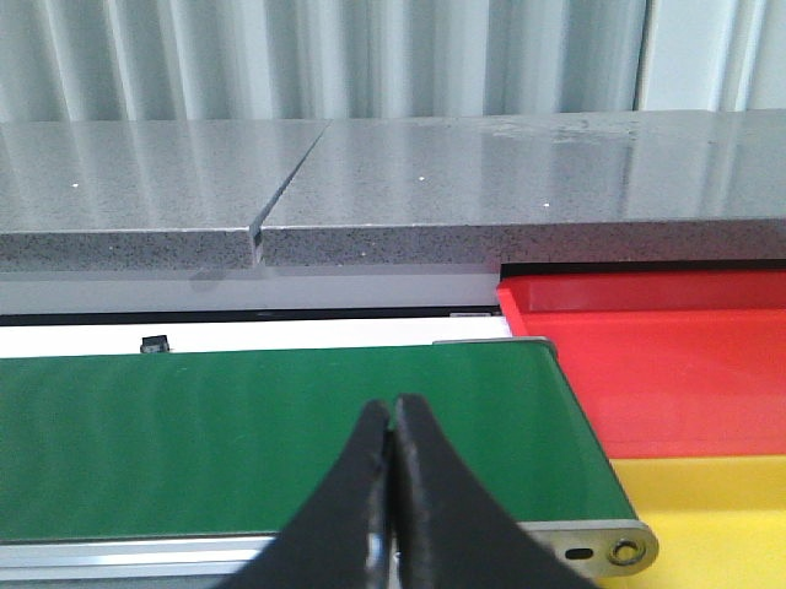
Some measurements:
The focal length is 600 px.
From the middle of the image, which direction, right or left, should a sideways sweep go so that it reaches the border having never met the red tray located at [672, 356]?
left

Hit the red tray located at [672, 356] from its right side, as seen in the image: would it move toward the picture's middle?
yes

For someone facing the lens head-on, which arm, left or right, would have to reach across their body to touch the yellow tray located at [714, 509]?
right

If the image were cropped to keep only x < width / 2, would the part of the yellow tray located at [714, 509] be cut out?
yes

